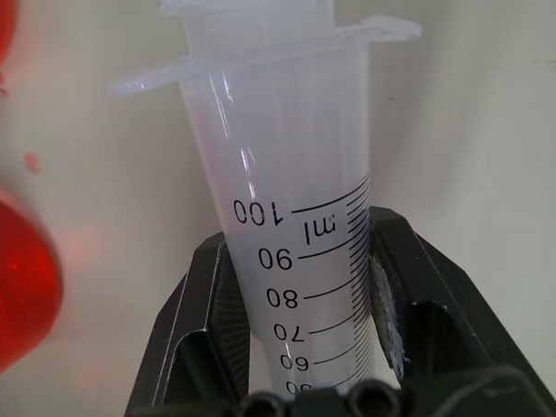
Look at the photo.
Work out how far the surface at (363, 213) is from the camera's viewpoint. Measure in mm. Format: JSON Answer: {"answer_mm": 74}
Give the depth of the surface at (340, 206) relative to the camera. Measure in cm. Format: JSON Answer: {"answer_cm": 6.9}
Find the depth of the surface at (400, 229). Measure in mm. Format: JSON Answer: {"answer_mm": 75}
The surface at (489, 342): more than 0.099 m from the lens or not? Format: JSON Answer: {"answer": false}
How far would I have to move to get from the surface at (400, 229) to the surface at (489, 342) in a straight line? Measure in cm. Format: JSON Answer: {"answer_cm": 2.5}
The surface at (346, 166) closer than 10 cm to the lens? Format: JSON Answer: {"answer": true}
